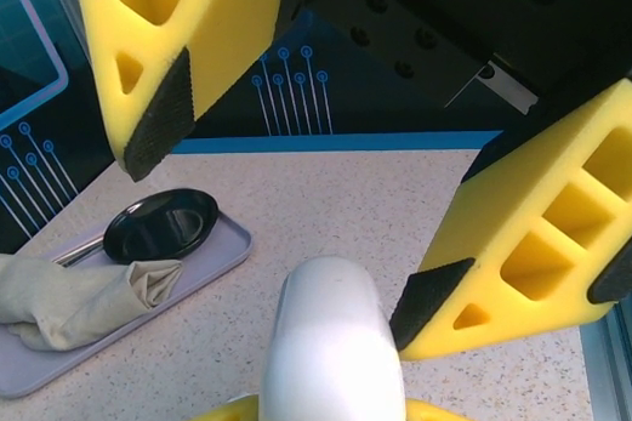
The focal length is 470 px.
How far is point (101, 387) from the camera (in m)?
0.448
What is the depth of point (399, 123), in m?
0.738
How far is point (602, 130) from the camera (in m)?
0.077
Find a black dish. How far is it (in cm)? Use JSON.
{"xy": [161, 225], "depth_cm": 62.4}
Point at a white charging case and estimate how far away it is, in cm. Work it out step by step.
Position in the image: (330, 413)
Opposite edges: (258, 400), (404, 400)
Apparent size = 404 - 258 = 146 px
Physical size ≈ 2.0 cm
Distance from the camera = focal length · physical size / apparent size = 470 · 2.0 / 146 = 6.4 cm
